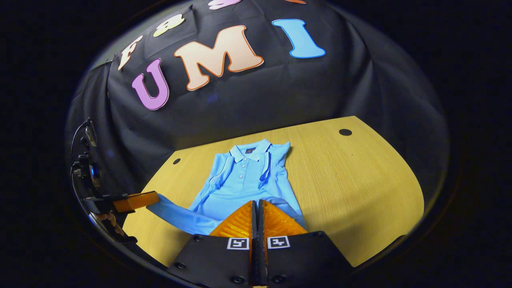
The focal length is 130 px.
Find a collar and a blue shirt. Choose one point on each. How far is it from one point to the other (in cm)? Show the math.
Collar: at (262, 145), depth ≈ 49.1 cm
Blue shirt: at (248, 177), depth ≈ 38.2 cm
Difference across the image ≈ 12.3 cm
Depth difference = 49.1 − 38.2 = 10.9 cm
Total distance = √(difference across the image² + depth difference²) = √(12.3² + 10.9²) = 16.4 cm
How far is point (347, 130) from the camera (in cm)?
43.3
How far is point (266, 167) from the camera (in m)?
0.39
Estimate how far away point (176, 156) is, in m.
0.67
